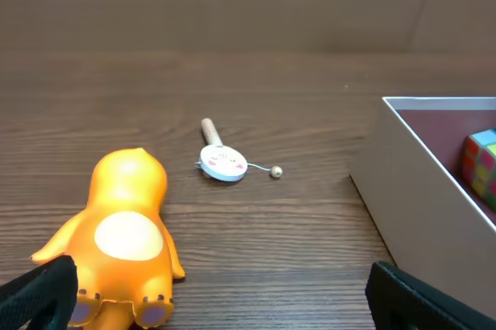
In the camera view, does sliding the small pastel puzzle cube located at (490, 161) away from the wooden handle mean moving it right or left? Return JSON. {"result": "right"}
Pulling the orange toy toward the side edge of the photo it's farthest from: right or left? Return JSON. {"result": "right"}
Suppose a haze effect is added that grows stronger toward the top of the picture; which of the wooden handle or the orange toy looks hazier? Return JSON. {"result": "the wooden handle"}
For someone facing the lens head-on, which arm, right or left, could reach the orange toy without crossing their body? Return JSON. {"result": "right"}
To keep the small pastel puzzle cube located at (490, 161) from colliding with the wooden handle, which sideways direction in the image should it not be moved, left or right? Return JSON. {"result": "left"}
